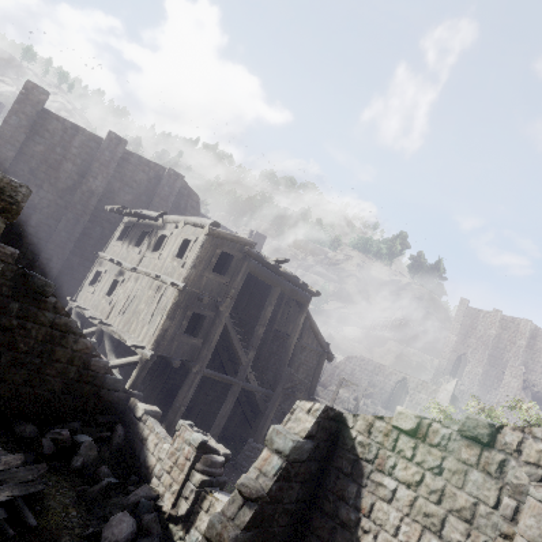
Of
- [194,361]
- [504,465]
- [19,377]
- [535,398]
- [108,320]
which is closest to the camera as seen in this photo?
[504,465]

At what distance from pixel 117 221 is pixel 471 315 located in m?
52.4

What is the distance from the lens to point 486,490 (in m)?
7.50

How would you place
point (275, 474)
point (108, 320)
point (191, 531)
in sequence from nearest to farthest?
point (275, 474)
point (191, 531)
point (108, 320)

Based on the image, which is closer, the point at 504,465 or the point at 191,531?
the point at 504,465

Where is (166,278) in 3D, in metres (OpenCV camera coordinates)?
(-4.21, 0.35, 19.09)

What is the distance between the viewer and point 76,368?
51.5 ft

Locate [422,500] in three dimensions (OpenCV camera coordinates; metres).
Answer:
(3.02, 4.55, 8.23)

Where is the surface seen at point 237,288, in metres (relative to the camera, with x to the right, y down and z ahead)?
(-1.33, 0.79, 19.60)

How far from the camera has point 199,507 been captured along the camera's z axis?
12.3 meters

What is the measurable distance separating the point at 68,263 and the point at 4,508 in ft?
70.6

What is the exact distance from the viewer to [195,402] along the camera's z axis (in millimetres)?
21688

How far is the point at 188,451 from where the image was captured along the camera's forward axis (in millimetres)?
13045

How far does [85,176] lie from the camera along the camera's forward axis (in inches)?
1197

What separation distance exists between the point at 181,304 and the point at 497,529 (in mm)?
13896

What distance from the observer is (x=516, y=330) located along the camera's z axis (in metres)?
59.0

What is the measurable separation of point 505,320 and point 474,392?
38.0 ft

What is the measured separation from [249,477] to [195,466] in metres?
4.07

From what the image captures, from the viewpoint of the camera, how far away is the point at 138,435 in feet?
51.7

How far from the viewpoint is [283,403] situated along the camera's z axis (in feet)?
83.2

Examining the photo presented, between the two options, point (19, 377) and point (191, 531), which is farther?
point (19, 377)

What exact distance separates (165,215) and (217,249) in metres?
4.76

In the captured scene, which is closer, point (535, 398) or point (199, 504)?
point (199, 504)
